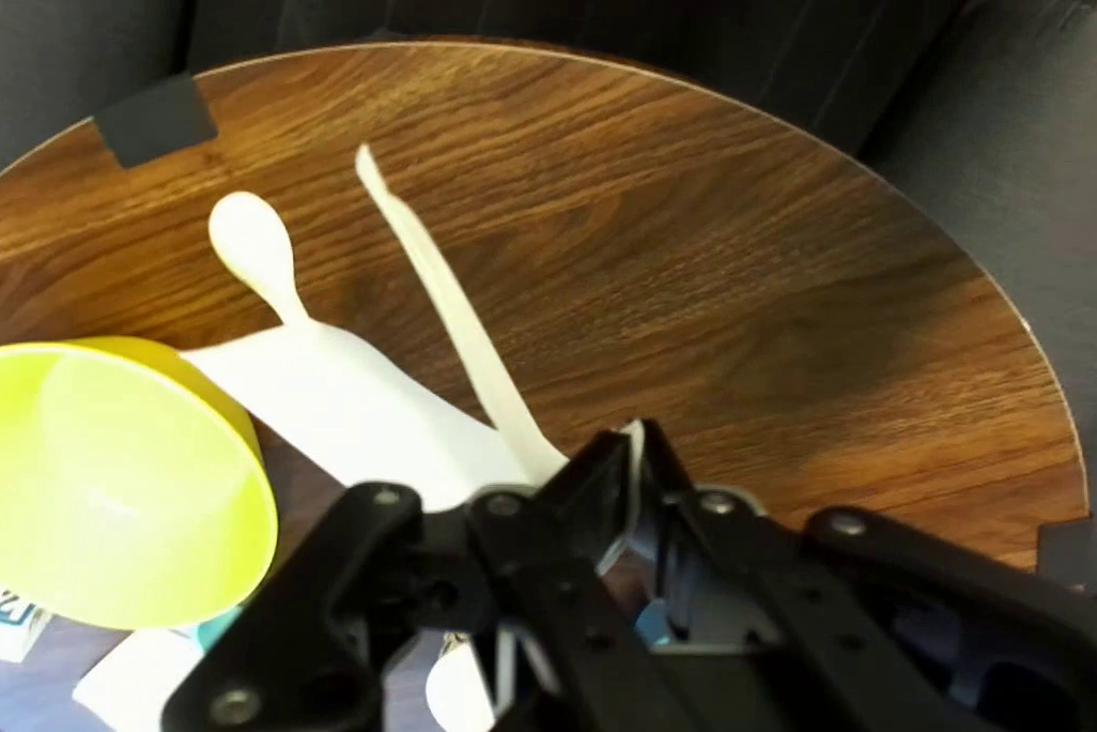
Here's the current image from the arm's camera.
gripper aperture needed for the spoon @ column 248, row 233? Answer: Approximately 1.2 inches.
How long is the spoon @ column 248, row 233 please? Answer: Approximately 2.8 inches.
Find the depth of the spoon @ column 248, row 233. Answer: Approximately 14.5 inches.
